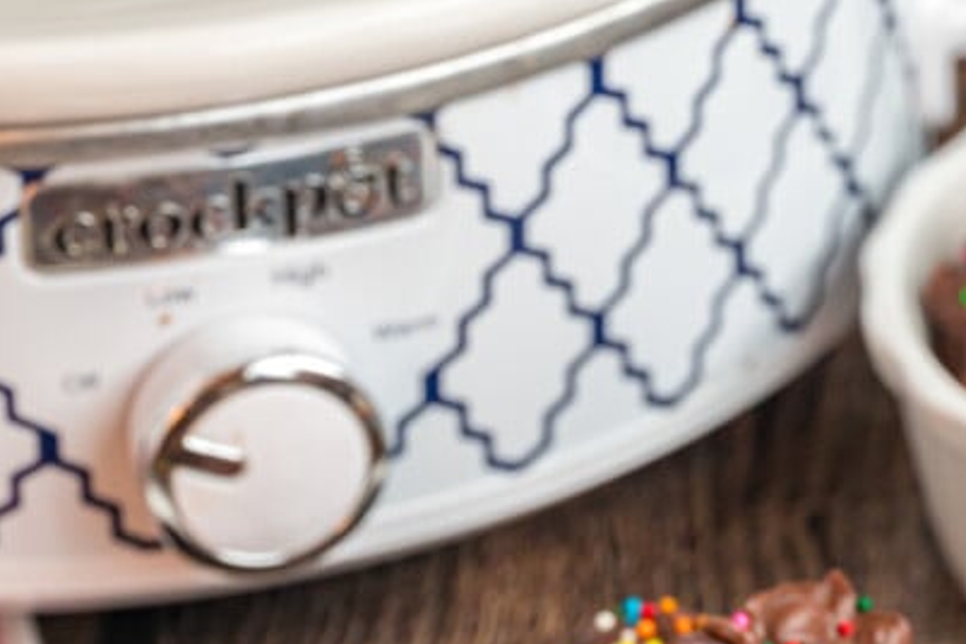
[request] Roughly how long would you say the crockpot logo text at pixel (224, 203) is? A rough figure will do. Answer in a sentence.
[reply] The overall length of the crockpot logo text at pixel (224, 203) works out to 62 mm.
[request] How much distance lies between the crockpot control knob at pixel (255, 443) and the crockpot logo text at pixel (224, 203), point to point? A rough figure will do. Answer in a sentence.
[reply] In the real scene, the crockpot control knob at pixel (255, 443) and the crockpot logo text at pixel (224, 203) are separated by 38 mm, point to point.
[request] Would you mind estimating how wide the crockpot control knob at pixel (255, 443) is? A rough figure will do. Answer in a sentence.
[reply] Edge to edge, the crockpot control knob at pixel (255, 443) spans 40 mm.
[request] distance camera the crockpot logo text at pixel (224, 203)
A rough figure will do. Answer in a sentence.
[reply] Along the camera's viewing axis, the crockpot logo text at pixel (224, 203) is 602 mm out.
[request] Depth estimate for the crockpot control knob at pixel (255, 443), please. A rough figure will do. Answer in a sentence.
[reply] Seen from the camera, the crockpot control knob at pixel (255, 443) lies at a depth of 617 mm.
